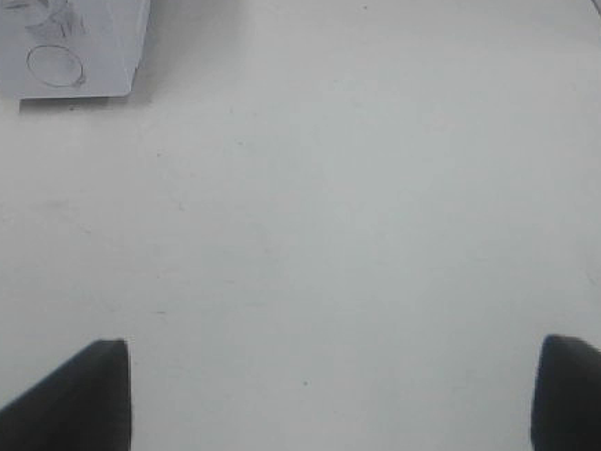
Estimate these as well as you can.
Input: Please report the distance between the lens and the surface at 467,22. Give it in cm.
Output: 60.3 cm
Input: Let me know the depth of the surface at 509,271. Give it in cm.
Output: 42.8 cm
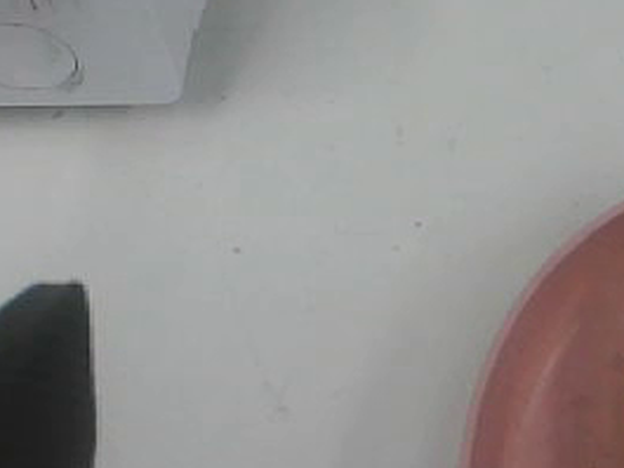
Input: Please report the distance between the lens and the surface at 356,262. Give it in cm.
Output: 38.6 cm
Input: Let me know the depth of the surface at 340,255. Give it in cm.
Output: 38.8 cm
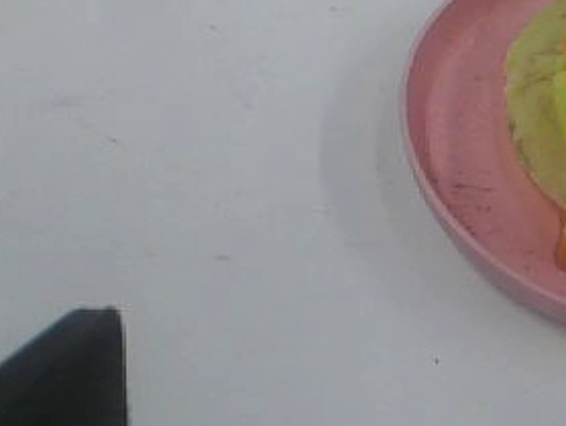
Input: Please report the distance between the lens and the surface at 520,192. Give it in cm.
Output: 41.5 cm
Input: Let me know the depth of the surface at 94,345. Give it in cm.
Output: 11.2 cm
